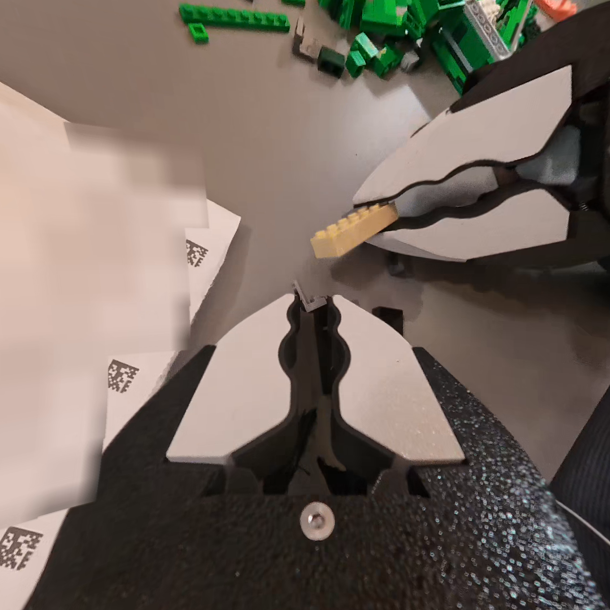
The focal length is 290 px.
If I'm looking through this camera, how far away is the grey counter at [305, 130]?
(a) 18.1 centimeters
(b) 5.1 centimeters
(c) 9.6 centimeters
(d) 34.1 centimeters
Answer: a
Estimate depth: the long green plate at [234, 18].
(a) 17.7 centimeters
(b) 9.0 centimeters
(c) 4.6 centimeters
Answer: a
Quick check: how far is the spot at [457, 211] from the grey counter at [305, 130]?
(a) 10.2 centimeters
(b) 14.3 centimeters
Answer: a
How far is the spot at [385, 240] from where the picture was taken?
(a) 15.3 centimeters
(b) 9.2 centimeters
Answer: a
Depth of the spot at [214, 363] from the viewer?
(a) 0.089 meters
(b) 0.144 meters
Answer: a
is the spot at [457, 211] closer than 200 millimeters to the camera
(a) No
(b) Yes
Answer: b
